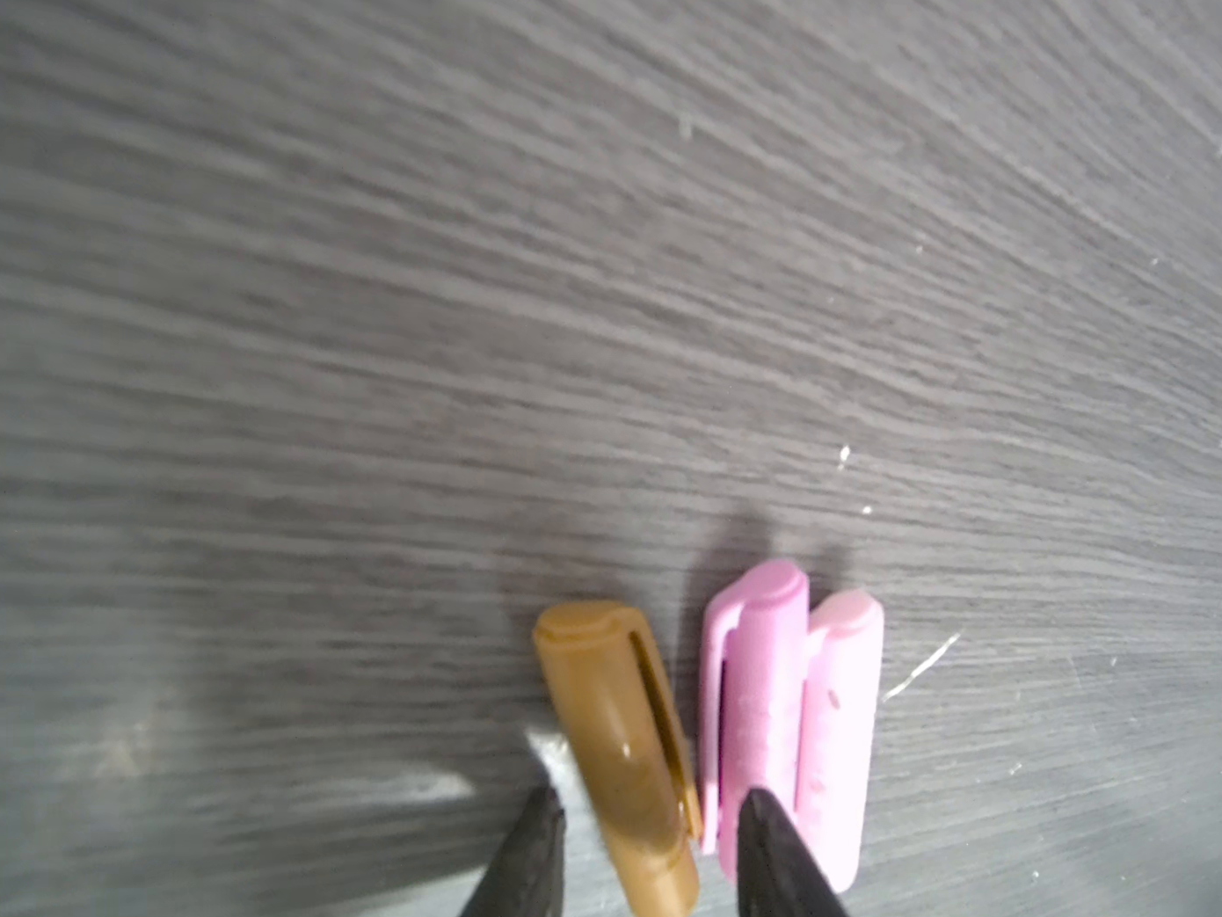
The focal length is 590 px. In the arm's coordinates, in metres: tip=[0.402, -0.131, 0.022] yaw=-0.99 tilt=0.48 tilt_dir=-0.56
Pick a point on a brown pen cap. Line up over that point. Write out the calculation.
Brown pen cap: pixel (604, 674)
Going straight down, the gripper lands at: (642, 832)
Error right in the image: about -0.007 m
Error up in the image: about 0.031 m
Image right, in the arm's axes = (cos(yaw), sin(yaw)) = (cos(-0.99), sin(-0.99)) = (0.549, -0.836)
Image up, in the arm's axes = (-sin(yaw), cos(yaw)) = (0.836, 0.549)
Move = error right * image right + error up * image up = -0.007 * (0.549, -0.836) + 0.031 * (0.836, 0.549) = (0.022, 0.023) m
New position = tip + move = (0.402, -0.131) + (0.022, 0.023) = (0.424, -0.108) m
Distance to move = sqrt(0.022^2 + 0.023^2) = 0.032 m
Already lined up (within 0.02 m)? 0.032 >= 0.02, so no
